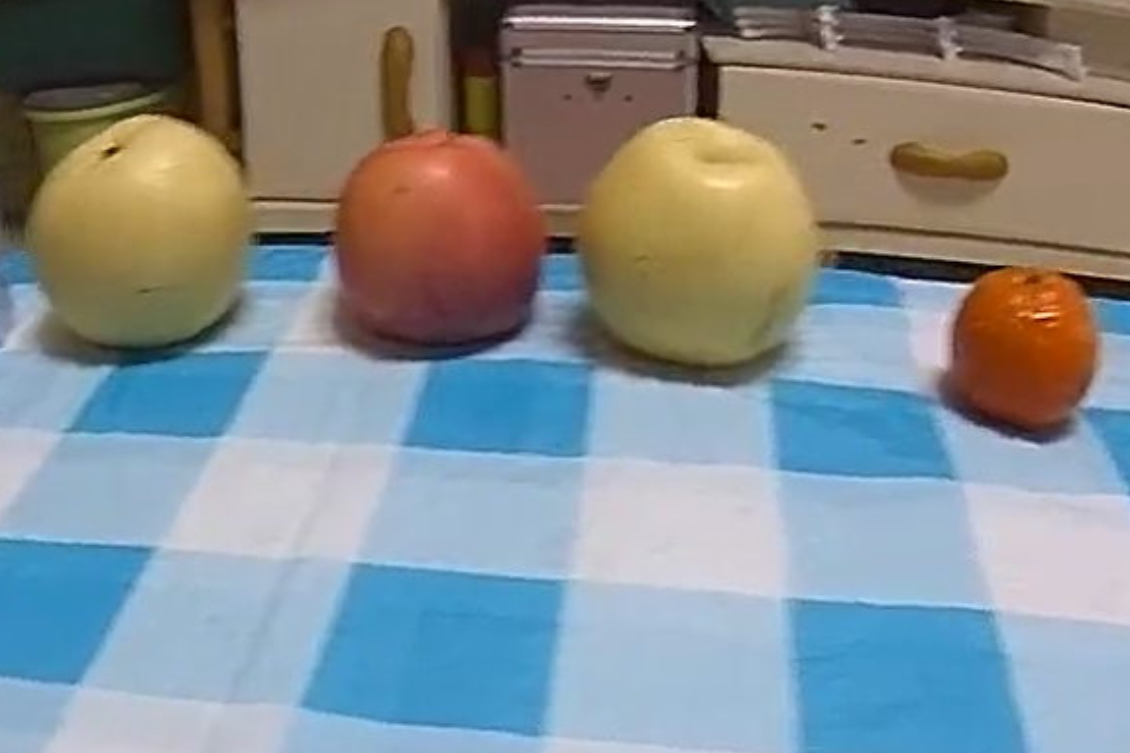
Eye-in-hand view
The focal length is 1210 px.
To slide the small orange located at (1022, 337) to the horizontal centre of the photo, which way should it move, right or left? Left
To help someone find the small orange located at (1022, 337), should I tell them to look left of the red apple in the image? No
